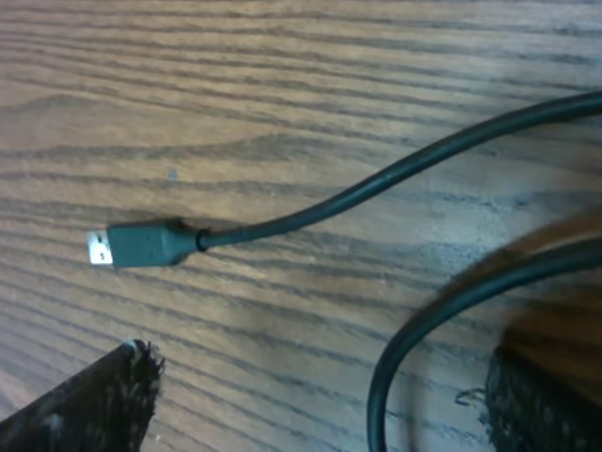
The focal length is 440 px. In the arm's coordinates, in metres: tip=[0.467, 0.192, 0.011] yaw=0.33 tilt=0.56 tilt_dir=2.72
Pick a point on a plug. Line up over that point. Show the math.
Plug: at (156, 243)
Going straight down, the gripper lands at: (360, 338)
Error right in the image ≈ -0.067 m
Error up in the image ≈ 0.020 m
Image right, in the arm's axes = (cos(yaw), sin(yaw)) = (cos(0.33), sin(0.33)) = (0.946, 0.324)
Image up, in the arm's axes = (-sin(yaw), cos(yaw)) = (-0.324, 0.946)
Move = error right × image right + error up × image up = -0.067 × (0.946, 0.324) + 0.020 × (-0.324, 0.946) = (-0.070, -0.003) m
New position = tip + move = (0.467, 0.192) + (-0.070, -0.003) = (0.397, 0.189) m
Length of the move = √((-0.070)² + (-0.003)²) = 0.070 m
Lined up already (within 0.02 m)? 0.070 ≥ 0.02, so no
